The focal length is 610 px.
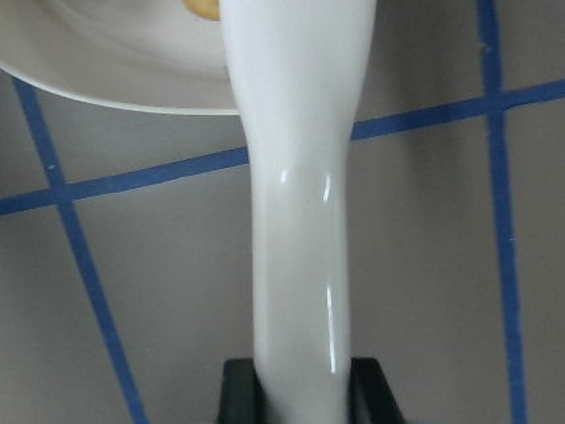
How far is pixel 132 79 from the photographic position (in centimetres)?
30.0

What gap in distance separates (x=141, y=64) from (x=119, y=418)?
0.23 m

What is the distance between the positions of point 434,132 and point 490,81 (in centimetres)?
3.8

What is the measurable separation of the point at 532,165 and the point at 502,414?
167mm

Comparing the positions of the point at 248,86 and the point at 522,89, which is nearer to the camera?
the point at 248,86

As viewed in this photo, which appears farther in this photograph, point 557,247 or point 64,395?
point 64,395

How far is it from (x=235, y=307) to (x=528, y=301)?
17.2cm

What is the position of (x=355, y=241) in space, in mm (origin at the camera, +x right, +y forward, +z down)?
(42, 351, 16)

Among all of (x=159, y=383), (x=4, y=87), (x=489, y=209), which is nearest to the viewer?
(x=4, y=87)

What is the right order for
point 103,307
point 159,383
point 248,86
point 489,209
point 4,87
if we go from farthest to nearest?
point 159,383 > point 103,307 > point 489,209 > point 4,87 > point 248,86

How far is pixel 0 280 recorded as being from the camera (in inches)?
14.21

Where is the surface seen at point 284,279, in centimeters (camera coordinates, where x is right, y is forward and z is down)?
(0.0, 13.3, 1.4)

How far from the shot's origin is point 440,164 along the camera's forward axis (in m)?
0.33

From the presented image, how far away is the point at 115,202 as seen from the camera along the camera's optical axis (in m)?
0.34

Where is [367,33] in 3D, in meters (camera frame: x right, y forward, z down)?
(0.019, 0.134, -0.039)

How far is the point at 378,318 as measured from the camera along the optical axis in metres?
0.37

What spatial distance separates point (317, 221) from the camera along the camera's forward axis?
0.13 meters

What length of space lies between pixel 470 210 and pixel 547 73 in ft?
0.27

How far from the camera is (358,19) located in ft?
0.43

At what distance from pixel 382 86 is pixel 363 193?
6.1 centimetres

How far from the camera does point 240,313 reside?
0.37m

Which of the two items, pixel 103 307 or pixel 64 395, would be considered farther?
pixel 64 395

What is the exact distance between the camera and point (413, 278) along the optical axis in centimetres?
36.1
